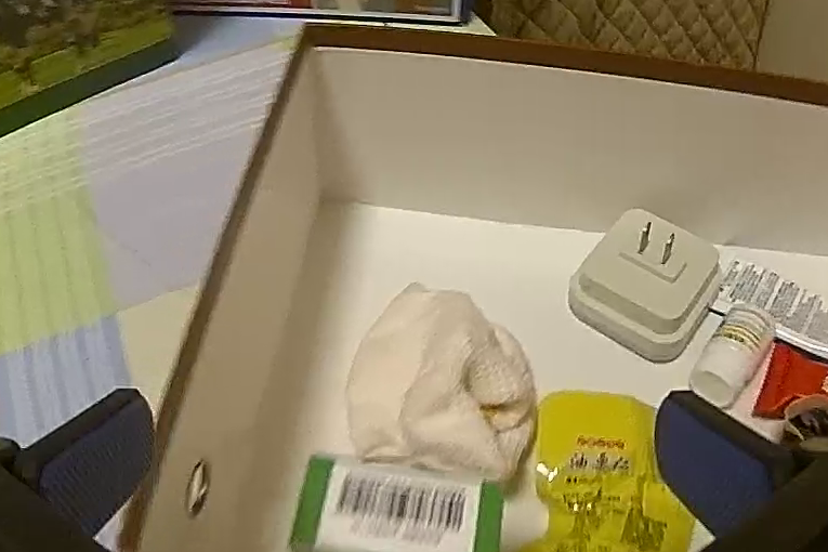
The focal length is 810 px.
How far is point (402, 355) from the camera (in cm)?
33.4
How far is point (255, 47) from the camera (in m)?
0.536
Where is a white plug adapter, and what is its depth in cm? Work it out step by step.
Pixel: (645, 289)
Edges: (613, 340), (679, 227)
Size in pixels = √((679 - 613)² + (340 - 227)²) = 131 px
Physical size ≈ 6.4 cm
Depth = focal length × physical size / size in pixels = 810 × 6.4 / 131 = 39.6 cm
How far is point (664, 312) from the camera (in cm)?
35.7
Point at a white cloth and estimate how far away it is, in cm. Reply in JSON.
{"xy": [439, 381], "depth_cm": 30.2}
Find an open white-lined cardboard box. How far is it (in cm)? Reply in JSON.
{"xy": [645, 143], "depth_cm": 37.7}
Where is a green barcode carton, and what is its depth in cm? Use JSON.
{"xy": [396, 522], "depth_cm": 20.4}
